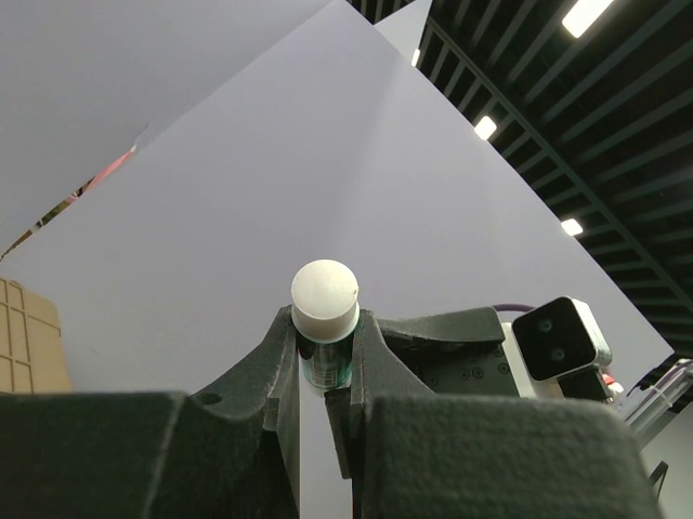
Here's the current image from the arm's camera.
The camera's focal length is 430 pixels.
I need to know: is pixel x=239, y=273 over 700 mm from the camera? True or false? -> true
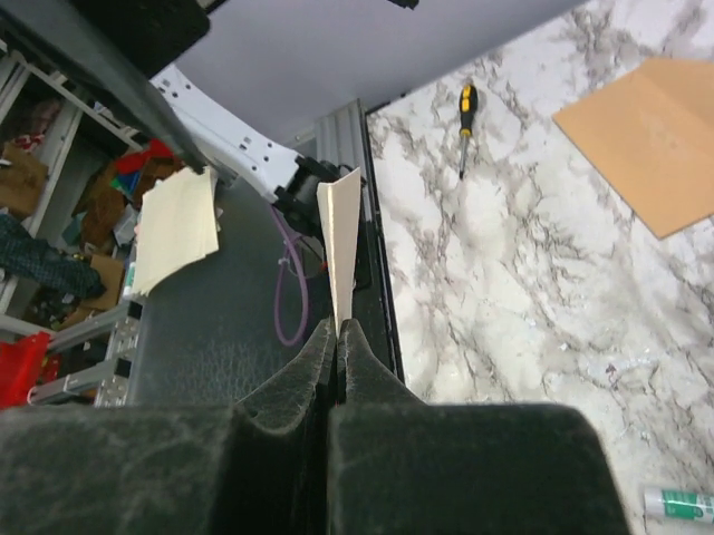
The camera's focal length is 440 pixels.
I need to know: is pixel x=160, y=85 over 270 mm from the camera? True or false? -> true
